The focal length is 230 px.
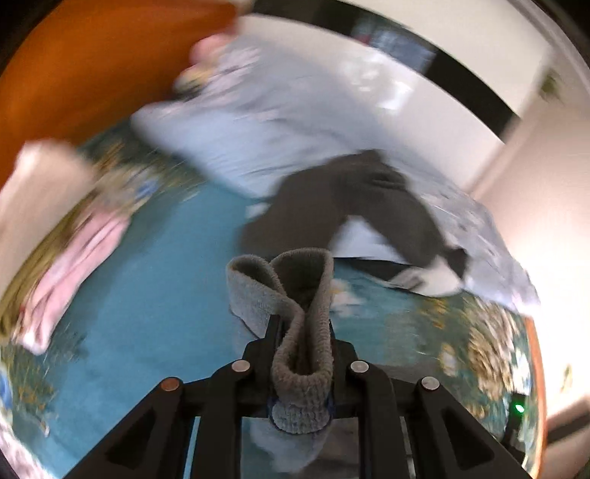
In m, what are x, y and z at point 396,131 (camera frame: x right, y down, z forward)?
(0.723, -0.790, 1.445)

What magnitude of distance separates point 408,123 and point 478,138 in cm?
59.0

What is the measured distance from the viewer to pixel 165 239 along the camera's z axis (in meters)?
0.40

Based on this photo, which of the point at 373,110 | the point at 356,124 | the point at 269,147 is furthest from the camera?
the point at 373,110

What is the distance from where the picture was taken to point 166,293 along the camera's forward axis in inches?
12.94

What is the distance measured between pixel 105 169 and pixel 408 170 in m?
1.19

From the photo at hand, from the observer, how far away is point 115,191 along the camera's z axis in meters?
0.42

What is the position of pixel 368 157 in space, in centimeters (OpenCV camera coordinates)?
(20.8, -23.8, 61.7)

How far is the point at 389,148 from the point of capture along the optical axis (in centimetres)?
98.3

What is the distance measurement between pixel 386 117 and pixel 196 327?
65.98 inches

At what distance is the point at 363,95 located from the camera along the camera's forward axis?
1344mm

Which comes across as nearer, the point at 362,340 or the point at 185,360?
the point at 185,360

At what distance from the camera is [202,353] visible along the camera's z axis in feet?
0.95

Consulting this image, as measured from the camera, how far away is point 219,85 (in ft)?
2.48

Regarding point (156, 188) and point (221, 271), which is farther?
point (156, 188)

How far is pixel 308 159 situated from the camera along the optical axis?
605 mm

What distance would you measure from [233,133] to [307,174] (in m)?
0.21
